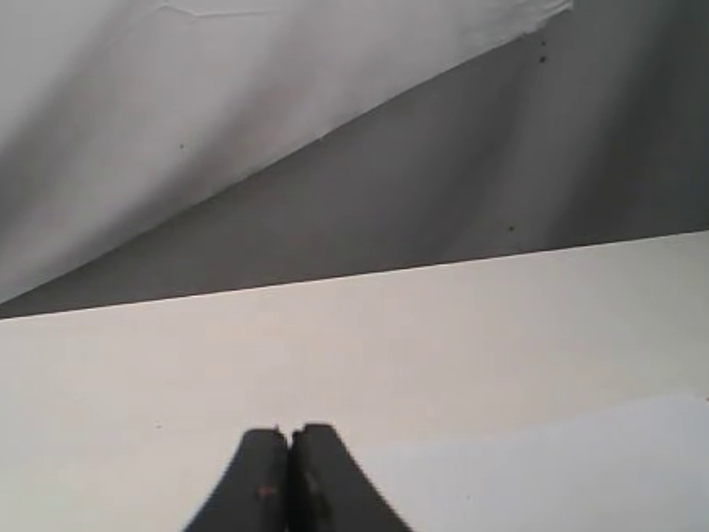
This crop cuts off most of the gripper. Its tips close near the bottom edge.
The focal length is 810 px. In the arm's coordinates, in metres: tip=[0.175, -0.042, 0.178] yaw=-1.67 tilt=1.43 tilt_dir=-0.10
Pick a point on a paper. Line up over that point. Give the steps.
Paper: pixel (612, 504)
Going straight down, the gripper lands: below the picture
Offset right in the picture ≈ 0.181 m
Offset up in the picture ≈ 0.249 m
Picture right, in the arm's axes = (cos(yaw), sin(yaw)) = (cos(-1.67), sin(-1.67)) = (-0.099, -0.995)
Picture up, in the arm's axes = (-sin(yaw), cos(yaw)) = (0.995, -0.099)
Move = offset right × picture right + offset up × picture up = 0.181 × (-0.099, -0.995) + 0.249 × (0.995, -0.099) = (0.230, -0.205) m
Target = tip + move = (0.175, -0.042) + (0.230, -0.205) = (0.405, -0.247) m
Length of the move = √(0.230² + (-0.205)²) = 0.308 m
Already lined up (within 0.02 m)? 0.308 ≥ 0.02, so no
